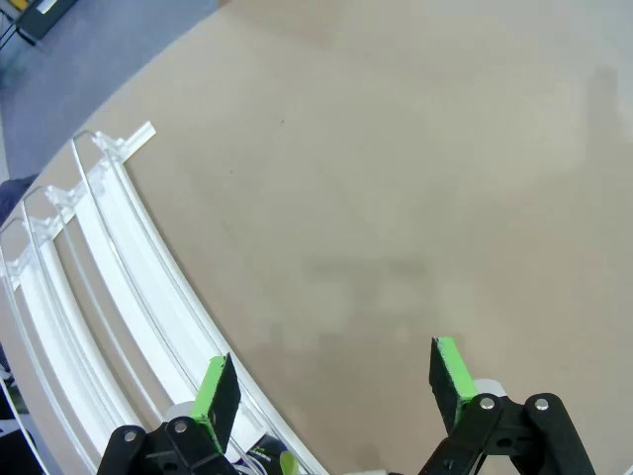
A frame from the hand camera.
From where the picture was taken, the bare tan tabletop seen at (396, 149) is about 25.2 cm away.
From the bare tan tabletop seen at (396, 149) to pixel (31, 59) it is 195.7 cm.
Seen from the camera, pixel (183, 71) lies at a depth of 29.2 cm.
